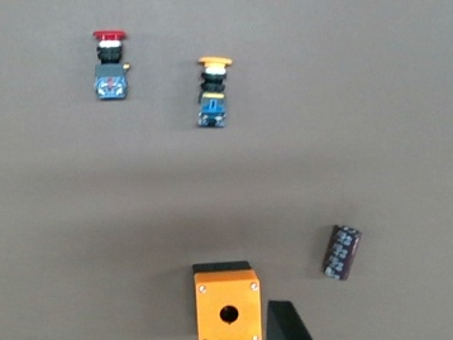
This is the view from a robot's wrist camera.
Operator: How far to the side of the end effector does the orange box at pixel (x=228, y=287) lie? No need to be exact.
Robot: That's 9 cm right.
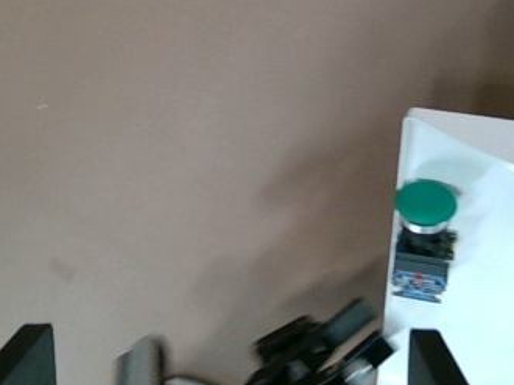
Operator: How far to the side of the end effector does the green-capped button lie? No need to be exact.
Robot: That's 11 cm right.
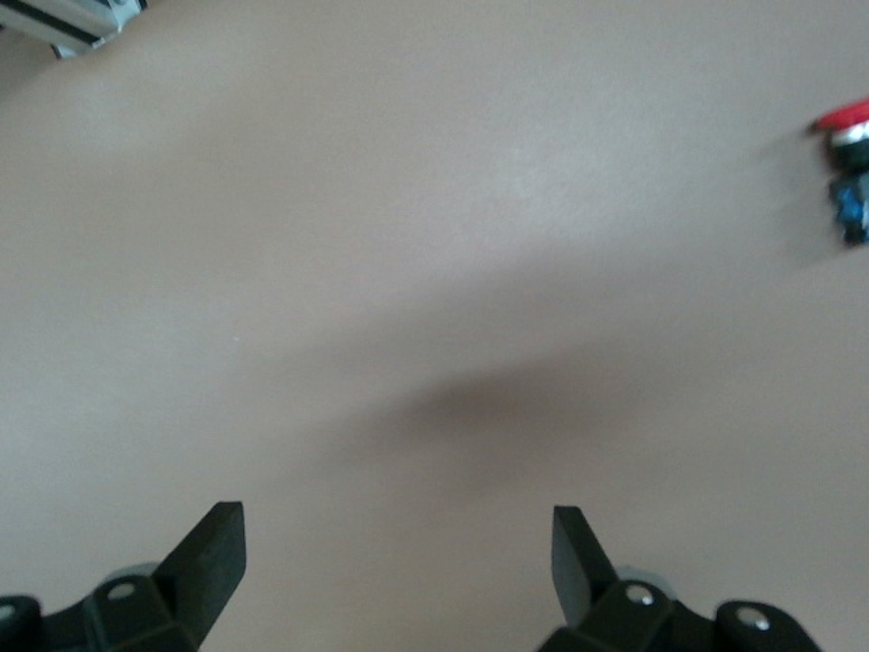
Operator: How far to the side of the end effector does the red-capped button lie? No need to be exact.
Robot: That's 23 cm right.
